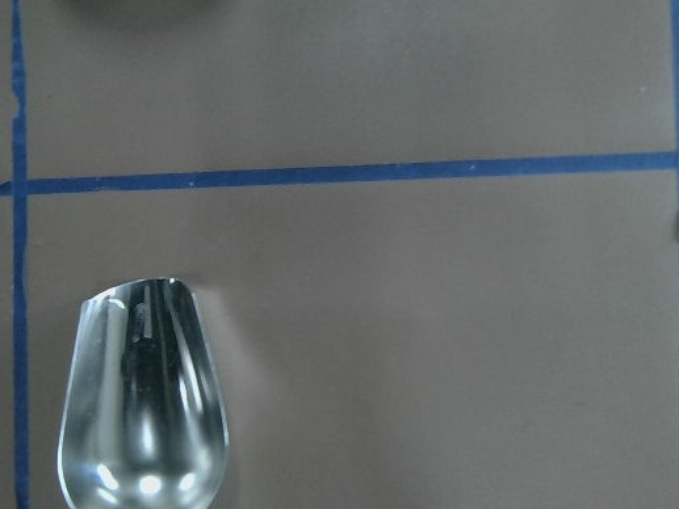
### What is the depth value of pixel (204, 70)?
Roughly 37.7 centimeters from the viewpoint.

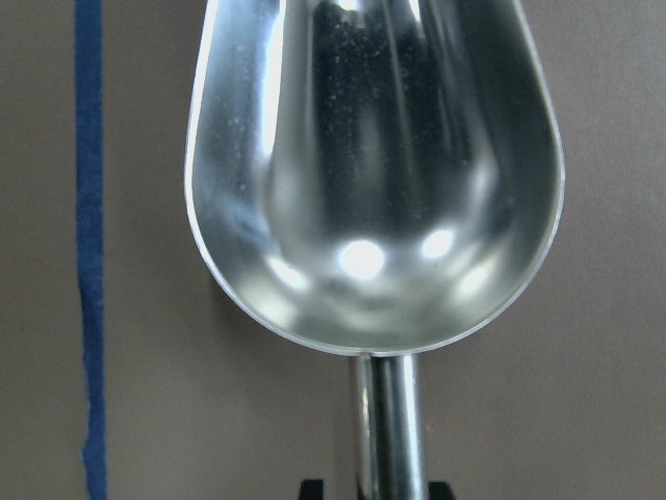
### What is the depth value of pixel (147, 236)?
Roughly 17.1 centimeters from the viewpoint.

